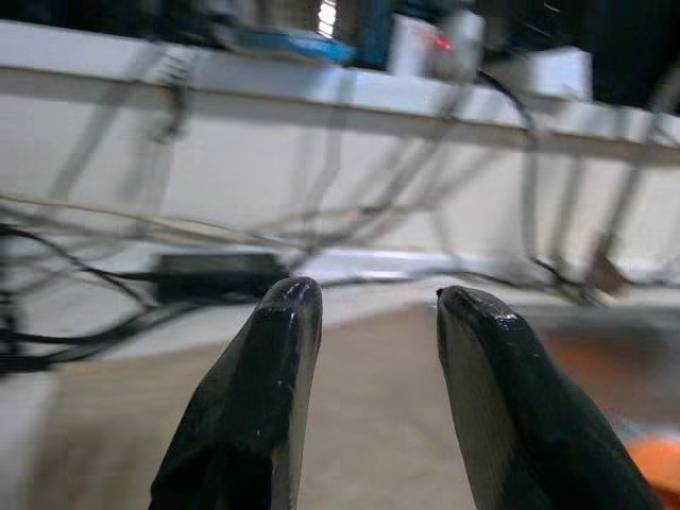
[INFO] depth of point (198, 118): 431 mm
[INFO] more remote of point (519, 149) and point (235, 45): Point (519, 149)
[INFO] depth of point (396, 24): 483 mm
